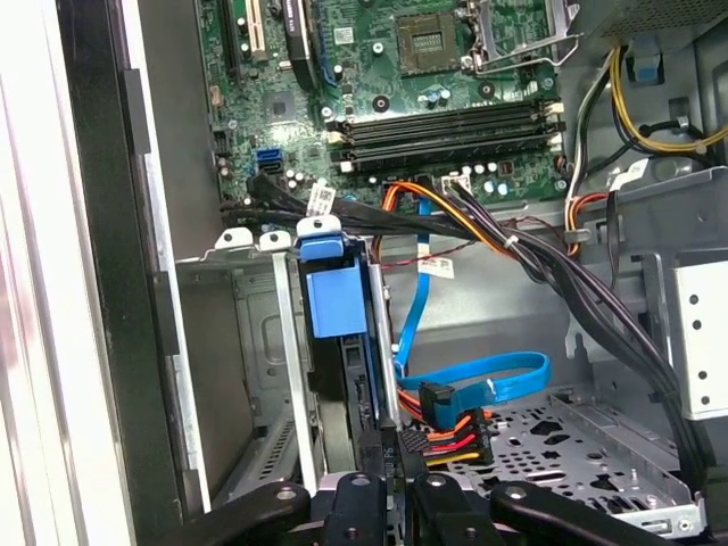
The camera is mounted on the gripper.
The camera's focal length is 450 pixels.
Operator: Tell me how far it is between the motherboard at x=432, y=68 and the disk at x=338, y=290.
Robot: 0.213 m
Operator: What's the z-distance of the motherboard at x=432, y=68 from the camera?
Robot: 0.316 m
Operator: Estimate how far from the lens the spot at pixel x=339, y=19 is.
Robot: 0.319 m
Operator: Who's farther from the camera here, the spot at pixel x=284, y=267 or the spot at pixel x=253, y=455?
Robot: The spot at pixel x=253, y=455
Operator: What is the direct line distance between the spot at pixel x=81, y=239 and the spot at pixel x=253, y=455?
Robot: 0.211 m
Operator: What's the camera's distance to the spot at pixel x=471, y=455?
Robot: 0.182 m
